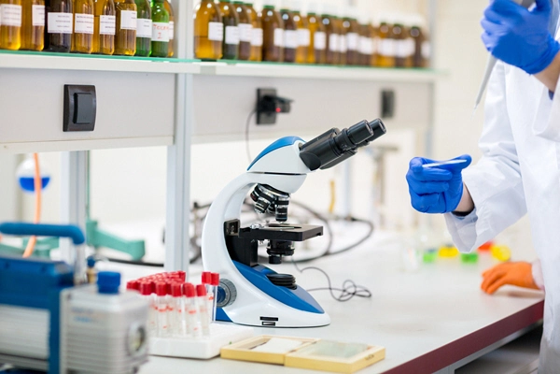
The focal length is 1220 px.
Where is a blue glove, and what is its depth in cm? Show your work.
Location: (436, 185)
Endpoints: (410, 193), (469, 163)
Size in pixels = √((469 − 410)² + (193 − 163)²) = 66 px
Real size ≈ 12.2 cm
Distance from the camera = focal length × real size / size in pixels = 1220 × 12.2 / 66 = 225.5 cm
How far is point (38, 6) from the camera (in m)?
2.10
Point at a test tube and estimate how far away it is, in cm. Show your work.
Location: (151, 308)
Endpoints: (147, 281), (153, 336)
Size in pixels = √((153 − 147)² + (336 − 281)²) = 55 px
Real size ≈ 8.9 cm
Distance from the camera = focal length × real size / size in pixels = 1220 × 8.9 / 55 = 197.4 cm
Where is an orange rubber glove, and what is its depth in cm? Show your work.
Location: (508, 277)
Endpoints: (483, 280), (532, 273)
Size in pixels = √((532 − 483)² + (280 − 273)²) = 49 px
Real size ≈ 10.2 cm
Distance from the camera = focal length × real size / size in pixels = 1220 × 10.2 / 49 = 254.0 cm
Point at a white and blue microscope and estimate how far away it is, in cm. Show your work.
Location: (273, 196)
Endpoints: (233, 322), (330, 129)
Size in pixels = √((330 − 233)² + (322 − 129)²) = 216 px
Real size ≈ 38.2 cm
Distance from the camera = focal length × real size / size in pixels = 1220 × 38.2 / 216 = 215.8 cm
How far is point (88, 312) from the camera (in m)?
1.72
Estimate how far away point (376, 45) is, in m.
3.09
